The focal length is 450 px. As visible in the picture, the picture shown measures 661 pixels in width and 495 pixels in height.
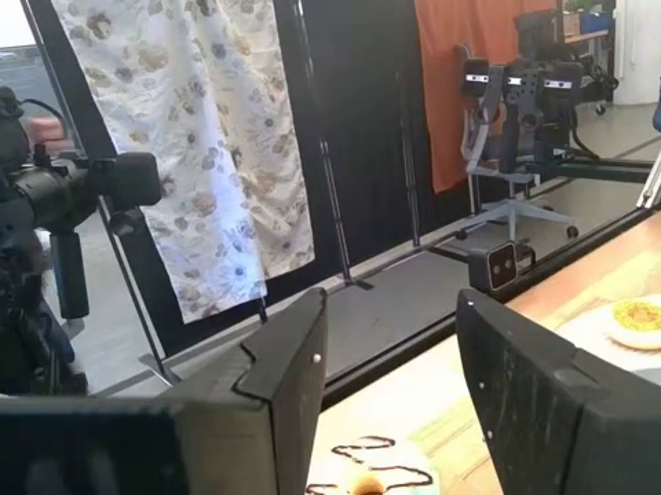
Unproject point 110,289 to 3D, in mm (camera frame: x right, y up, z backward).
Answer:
(-740, -142, -1530)

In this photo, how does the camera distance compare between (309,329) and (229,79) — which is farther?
(229,79)

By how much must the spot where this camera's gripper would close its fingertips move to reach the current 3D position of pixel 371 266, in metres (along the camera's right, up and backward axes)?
(0.164, -0.063, -1.829)

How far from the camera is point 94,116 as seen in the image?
1117mm

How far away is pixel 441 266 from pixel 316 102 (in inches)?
35.96

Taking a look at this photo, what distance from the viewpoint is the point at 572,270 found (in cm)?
49.6

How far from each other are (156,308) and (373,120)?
1.070 metres

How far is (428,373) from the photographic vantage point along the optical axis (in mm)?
382

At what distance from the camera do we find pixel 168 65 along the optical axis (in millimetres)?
1155

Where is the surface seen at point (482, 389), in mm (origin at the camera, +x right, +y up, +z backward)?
(31, -29, -89)

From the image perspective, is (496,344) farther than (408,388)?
No

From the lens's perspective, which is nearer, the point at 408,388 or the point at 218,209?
the point at 408,388

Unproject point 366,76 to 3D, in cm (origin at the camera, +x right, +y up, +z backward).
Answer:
(14.3, 66.3, -170.9)

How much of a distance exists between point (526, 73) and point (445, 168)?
154.6 cm

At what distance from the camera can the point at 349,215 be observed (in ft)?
5.969

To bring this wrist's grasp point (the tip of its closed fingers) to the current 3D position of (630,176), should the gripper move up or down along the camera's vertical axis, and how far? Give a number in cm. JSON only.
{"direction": "up", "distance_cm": 13.3}

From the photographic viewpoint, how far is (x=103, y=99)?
1090 mm

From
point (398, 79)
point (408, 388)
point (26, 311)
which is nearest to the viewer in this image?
point (408, 388)

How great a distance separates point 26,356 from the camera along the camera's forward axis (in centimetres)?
44.0

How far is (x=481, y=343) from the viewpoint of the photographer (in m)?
0.089

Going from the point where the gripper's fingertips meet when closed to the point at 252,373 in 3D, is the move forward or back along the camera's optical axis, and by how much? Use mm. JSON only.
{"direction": "back", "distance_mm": 40}

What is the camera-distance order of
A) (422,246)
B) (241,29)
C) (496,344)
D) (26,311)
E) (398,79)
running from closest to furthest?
1. (496,344)
2. (26,311)
3. (241,29)
4. (398,79)
5. (422,246)

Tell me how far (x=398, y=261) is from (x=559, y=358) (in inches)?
79.31

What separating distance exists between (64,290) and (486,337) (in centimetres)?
46.9

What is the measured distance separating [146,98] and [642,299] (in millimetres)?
1143

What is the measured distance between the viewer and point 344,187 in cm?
177.3

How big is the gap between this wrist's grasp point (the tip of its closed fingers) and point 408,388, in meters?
0.284
